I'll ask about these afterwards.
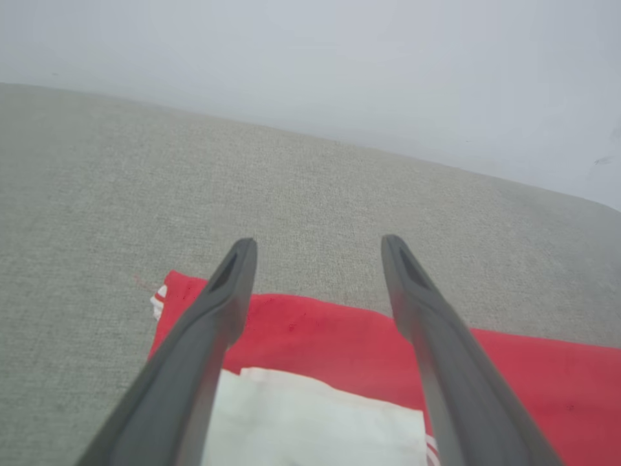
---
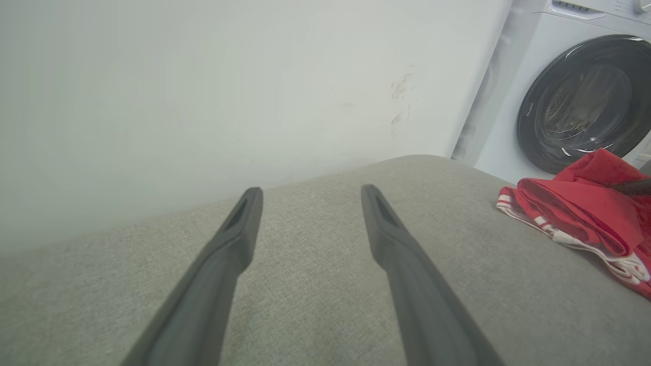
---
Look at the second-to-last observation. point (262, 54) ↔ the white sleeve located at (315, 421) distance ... 50.8 cm
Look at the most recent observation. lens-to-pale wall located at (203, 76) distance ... 36.2 cm
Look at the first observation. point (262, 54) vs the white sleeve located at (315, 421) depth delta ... 31.7 cm
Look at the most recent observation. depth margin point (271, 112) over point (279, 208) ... 17.2 cm
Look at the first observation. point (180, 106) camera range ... 55.1 cm
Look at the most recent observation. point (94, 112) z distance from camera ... 29.9 cm
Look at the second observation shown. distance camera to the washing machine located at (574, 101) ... 83.7 cm
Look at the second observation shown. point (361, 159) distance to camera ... 67.9 cm
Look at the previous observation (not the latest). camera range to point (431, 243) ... 31.1 cm
